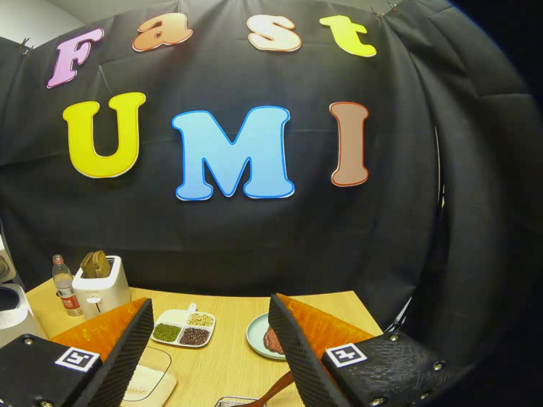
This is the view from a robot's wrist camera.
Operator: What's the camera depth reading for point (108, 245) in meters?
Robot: 0.650 m
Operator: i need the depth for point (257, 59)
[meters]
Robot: 0.635 m
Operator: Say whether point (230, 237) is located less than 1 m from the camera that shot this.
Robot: yes
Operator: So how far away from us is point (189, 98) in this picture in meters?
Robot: 0.625 m
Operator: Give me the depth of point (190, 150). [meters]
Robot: 0.645 m
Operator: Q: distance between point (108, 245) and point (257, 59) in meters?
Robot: 0.896 m
